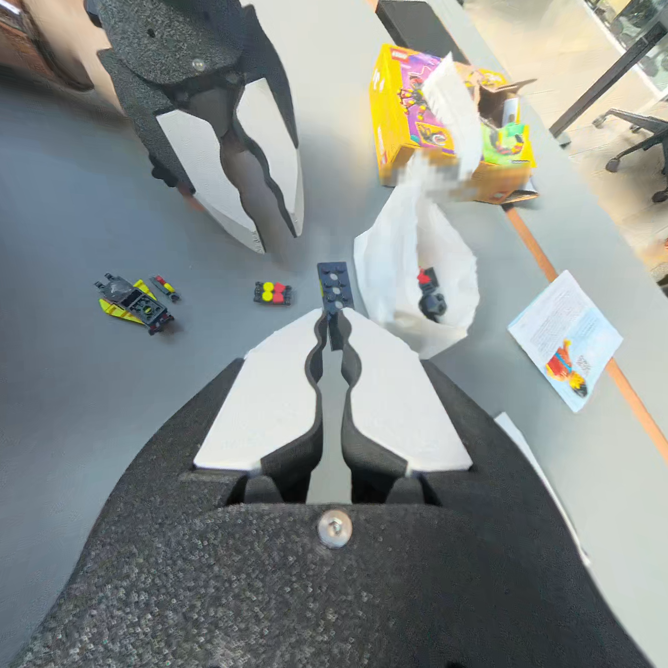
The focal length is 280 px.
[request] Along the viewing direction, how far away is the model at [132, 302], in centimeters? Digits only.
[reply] 19.0
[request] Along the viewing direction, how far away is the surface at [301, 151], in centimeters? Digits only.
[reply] 28.1
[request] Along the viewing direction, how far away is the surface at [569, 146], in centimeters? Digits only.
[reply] 173.8
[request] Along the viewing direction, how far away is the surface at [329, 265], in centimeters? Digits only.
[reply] 15.0
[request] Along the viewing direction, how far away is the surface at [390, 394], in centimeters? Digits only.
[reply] 8.2
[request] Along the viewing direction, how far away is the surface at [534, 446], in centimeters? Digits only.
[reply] 25.6
